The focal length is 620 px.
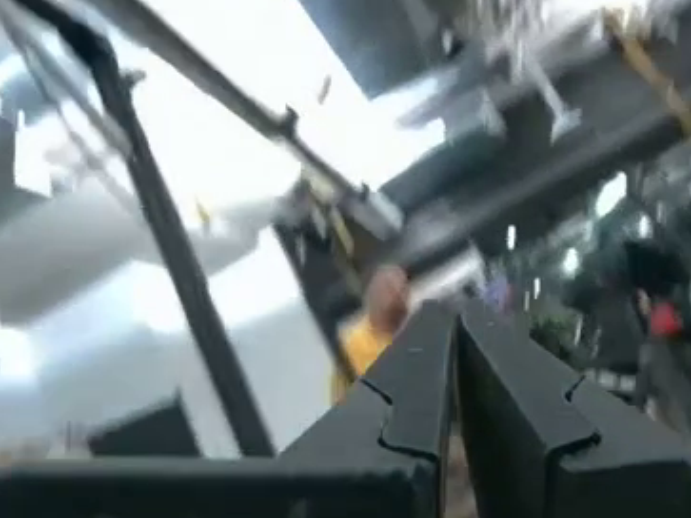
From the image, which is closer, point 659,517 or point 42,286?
point 659,517

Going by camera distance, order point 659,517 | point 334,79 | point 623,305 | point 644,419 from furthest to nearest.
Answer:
point 623,305 → point 334,79 → point 644,419 → point 659,517

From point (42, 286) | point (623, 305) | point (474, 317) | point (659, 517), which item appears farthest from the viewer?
point (623, 305)

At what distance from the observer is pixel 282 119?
2508 mm

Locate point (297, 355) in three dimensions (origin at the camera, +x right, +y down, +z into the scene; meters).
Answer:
(-0.333, 0.696, 4.640)

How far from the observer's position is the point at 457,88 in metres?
3.978

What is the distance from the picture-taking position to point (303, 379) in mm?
4563

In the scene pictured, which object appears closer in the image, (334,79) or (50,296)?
(334,79)

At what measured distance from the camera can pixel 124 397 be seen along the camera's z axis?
12.385 feet

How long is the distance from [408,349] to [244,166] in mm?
4296

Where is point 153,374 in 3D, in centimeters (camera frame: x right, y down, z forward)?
(-112.7, 67.7, 384.0)

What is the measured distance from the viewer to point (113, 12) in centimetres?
179.6

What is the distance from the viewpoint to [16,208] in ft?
11.188

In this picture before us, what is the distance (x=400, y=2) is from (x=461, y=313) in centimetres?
321.8

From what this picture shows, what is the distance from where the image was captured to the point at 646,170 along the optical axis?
175.40 inches

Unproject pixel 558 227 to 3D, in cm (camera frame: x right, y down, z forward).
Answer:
(163.2, -24.1, 460.7)

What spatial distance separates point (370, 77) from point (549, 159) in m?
1.904

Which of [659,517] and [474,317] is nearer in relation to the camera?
[659,517]

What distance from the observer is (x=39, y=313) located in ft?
13.255

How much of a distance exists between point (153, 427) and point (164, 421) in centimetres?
6.1

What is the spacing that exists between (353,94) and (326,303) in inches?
72.64

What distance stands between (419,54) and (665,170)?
2233 mm

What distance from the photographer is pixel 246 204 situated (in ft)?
15.760
